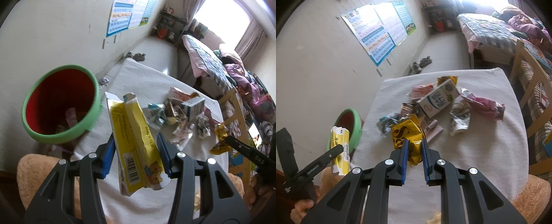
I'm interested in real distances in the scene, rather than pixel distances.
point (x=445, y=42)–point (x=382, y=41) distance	118.8 cm
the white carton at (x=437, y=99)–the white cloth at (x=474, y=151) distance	15.5 cm
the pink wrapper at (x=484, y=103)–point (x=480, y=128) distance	6.3 cm
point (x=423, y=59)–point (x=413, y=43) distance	38.4 cm
